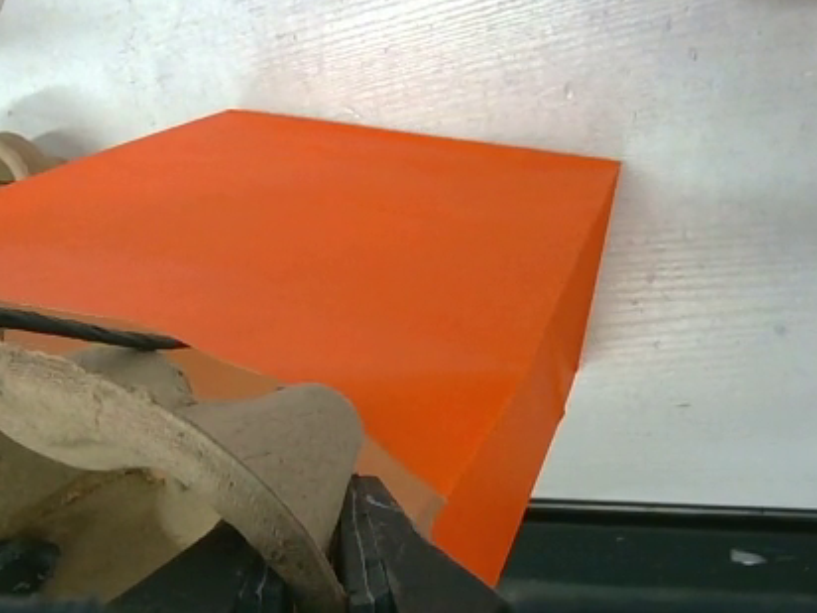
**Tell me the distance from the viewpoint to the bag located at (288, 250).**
26.0cm or so.

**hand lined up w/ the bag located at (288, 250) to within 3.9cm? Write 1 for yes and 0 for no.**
0

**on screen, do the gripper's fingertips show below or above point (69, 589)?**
The gripper's fingertips appear above point (69, 589) in the picture.

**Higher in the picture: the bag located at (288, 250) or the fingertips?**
In the picture, the bag located at (288, 250) appears higher than the fingertips.

